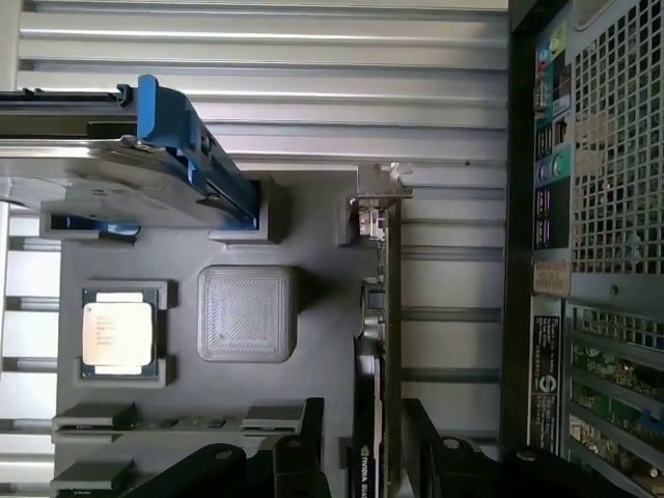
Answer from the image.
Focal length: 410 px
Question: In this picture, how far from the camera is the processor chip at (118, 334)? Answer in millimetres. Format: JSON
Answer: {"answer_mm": 245}

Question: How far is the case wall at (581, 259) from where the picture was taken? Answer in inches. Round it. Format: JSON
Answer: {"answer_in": 8}

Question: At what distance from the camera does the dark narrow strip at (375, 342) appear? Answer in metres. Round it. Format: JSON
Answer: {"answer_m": 0.19}

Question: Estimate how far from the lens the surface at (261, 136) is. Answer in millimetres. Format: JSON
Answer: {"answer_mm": 272}

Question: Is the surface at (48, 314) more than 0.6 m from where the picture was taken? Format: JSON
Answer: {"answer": false}

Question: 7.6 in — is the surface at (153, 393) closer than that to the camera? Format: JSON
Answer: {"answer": false}

